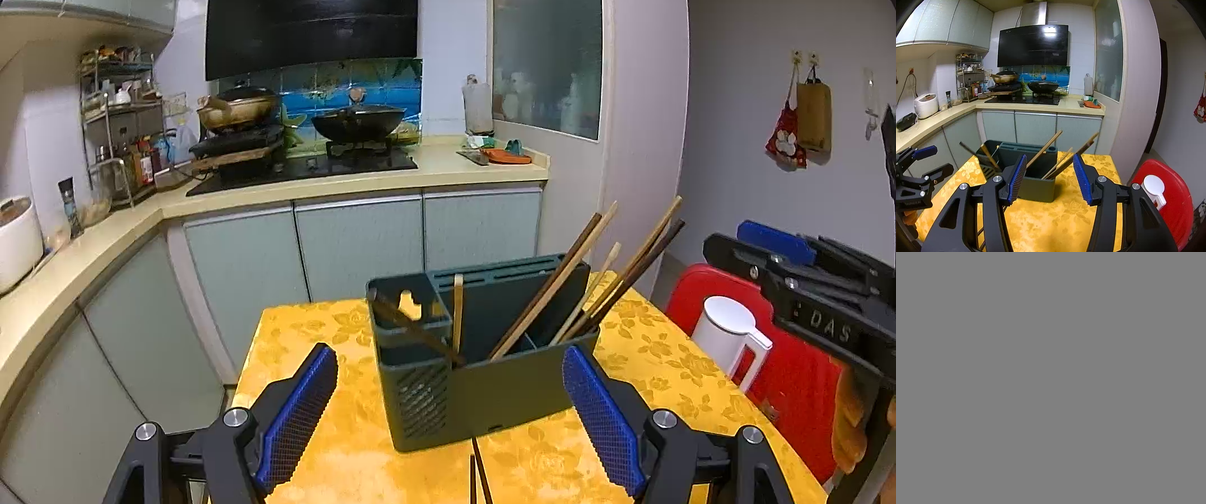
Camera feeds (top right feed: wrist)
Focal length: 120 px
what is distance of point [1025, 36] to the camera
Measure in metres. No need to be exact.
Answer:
The depth is 1.06 m.
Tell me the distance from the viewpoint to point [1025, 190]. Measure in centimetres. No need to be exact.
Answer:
Estimated at 29 cm.
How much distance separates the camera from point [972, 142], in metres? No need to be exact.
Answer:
1.01 m.
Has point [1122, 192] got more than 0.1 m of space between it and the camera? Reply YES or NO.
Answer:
NO
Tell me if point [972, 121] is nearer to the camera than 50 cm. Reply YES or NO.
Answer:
NO
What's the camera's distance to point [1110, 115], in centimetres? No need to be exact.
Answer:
I'd estimate 76 cm.
